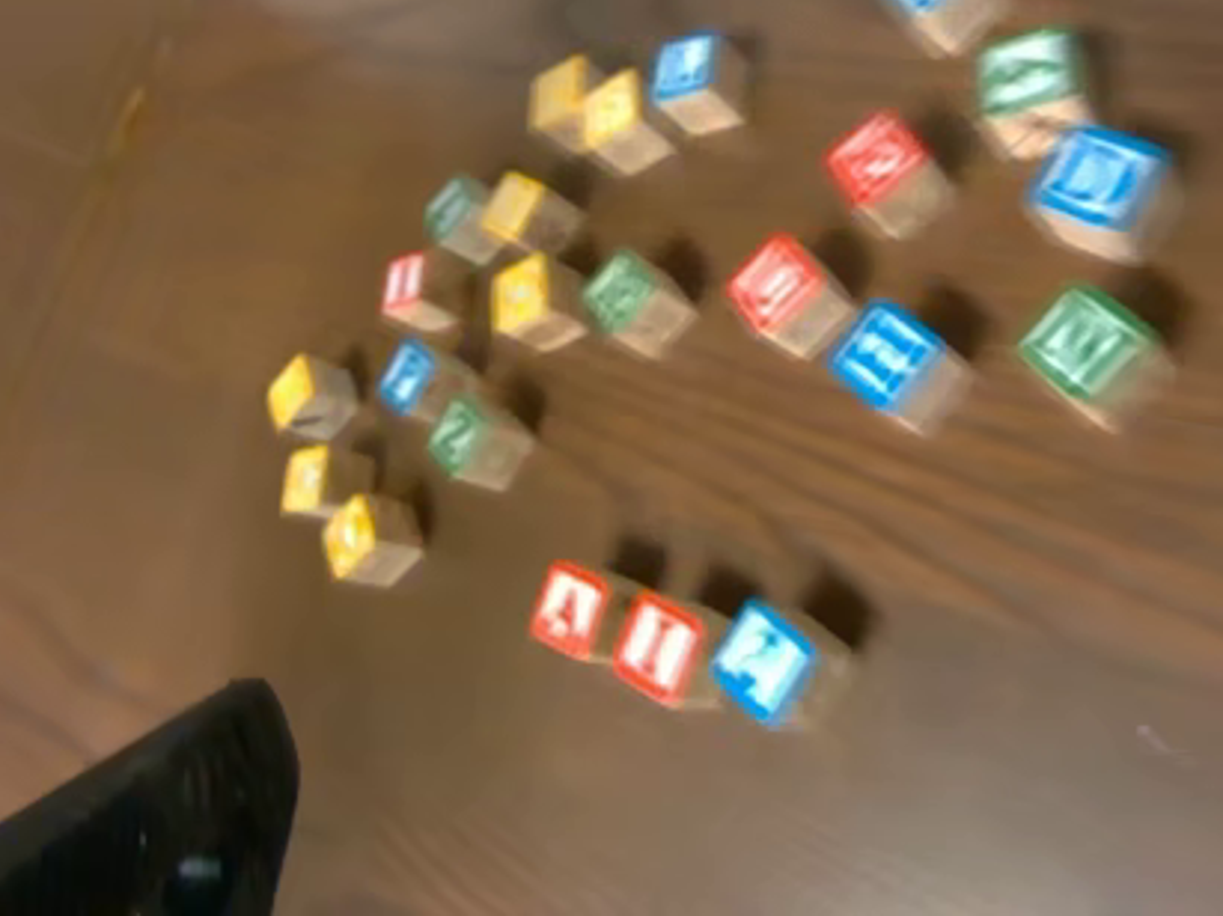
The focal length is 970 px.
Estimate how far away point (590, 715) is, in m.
0.379
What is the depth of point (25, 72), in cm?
77.1
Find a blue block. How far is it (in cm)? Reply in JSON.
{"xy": [766, 658], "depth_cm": 31.1}
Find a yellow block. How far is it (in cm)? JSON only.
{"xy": [522, 289], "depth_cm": 43.1}
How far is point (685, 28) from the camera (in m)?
0.471
